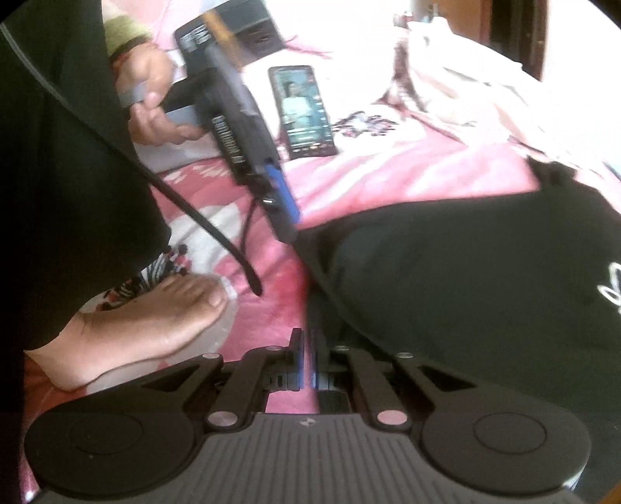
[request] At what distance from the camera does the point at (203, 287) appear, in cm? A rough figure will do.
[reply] About 26 centimetres
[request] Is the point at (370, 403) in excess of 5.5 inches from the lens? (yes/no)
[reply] No
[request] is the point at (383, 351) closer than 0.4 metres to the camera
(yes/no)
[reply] Yes
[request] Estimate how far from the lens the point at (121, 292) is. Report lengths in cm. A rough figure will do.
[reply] About 25 centimetres
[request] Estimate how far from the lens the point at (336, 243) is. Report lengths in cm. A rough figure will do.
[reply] About 25 centimetres
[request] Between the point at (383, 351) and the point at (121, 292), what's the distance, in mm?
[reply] About 255 millimetres
